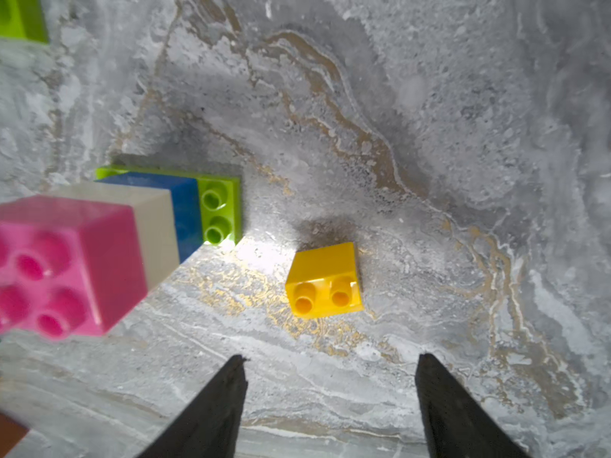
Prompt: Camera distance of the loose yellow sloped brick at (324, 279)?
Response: Estimated at 11.1 cm.

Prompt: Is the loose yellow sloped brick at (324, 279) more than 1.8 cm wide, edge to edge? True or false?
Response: True

